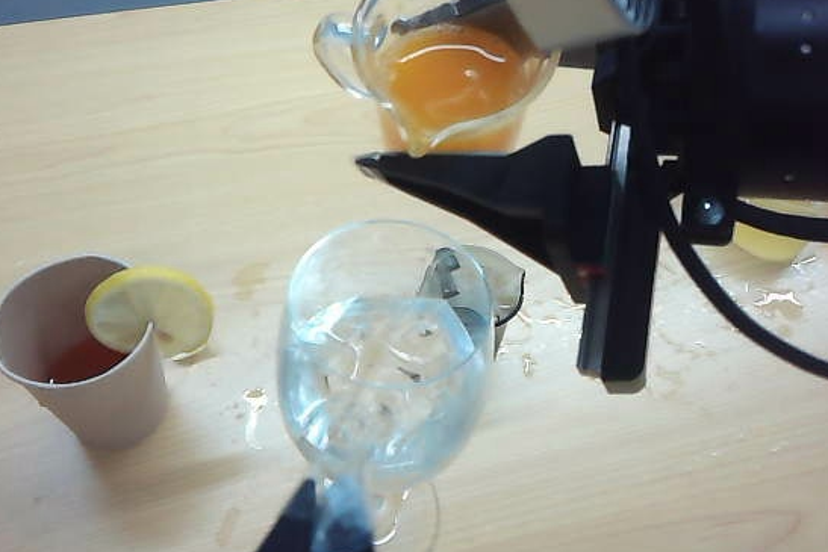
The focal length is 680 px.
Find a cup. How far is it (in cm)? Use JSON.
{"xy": [115, 406], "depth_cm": 33.8}
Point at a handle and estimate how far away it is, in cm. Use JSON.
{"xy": [335, 31], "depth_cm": 22.0}
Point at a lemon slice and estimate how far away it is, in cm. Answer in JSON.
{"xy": [167, 298], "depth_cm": 32.6}
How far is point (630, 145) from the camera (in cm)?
18.3
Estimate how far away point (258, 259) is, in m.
0.473
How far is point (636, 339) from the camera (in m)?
0.175
